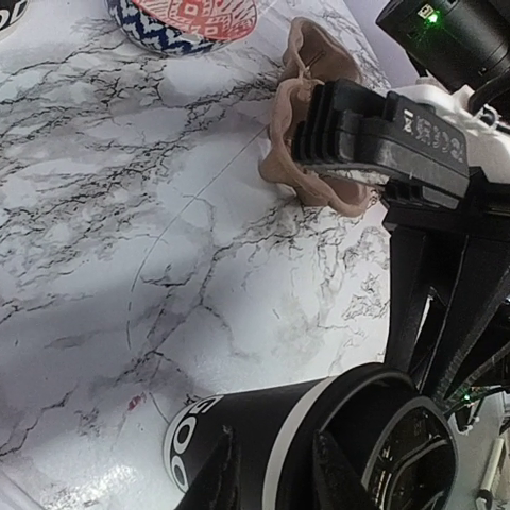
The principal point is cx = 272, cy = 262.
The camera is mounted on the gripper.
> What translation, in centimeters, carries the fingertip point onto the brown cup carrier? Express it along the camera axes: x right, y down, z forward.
(4.4, -26.3, 23.6)
